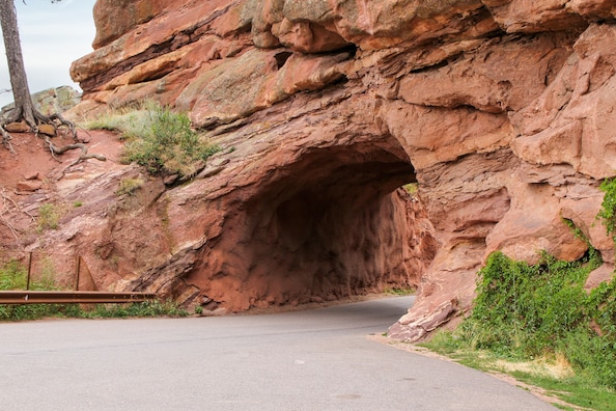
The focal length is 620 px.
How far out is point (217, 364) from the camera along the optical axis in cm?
731

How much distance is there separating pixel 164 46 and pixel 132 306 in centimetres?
1338

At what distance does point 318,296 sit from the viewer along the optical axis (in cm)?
2256

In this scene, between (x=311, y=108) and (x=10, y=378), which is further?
(x=311, y=108)

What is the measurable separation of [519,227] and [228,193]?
9178 millimetres

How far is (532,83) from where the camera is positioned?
12.5 meters

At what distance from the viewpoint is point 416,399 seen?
579 cm

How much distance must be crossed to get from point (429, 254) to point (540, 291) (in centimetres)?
2519

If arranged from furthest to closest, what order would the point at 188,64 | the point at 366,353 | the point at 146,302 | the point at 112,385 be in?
the point at 188,64 → the point at 146,302 → the point at 366,353 → the point at 112,385

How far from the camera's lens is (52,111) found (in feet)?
76.0

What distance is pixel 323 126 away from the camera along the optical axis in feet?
56.2

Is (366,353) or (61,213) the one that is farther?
(61,213)

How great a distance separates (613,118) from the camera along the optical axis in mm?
9708

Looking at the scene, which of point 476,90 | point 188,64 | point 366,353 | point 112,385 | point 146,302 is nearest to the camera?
point 112,385

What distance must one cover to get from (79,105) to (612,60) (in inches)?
931

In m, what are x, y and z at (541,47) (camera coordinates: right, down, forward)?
(4.70, -3.18, 12.41)

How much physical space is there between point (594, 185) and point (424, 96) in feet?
17.0

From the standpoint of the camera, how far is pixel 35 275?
1543 cm

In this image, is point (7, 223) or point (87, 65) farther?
point (87, 65)

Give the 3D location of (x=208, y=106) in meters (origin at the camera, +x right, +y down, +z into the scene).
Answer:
(-3.29, -3.29, 20.52)

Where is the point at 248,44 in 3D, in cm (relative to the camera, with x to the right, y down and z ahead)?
(-214, -577, 2213)

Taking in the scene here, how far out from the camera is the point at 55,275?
1565 cm

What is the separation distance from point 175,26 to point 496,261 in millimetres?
18658
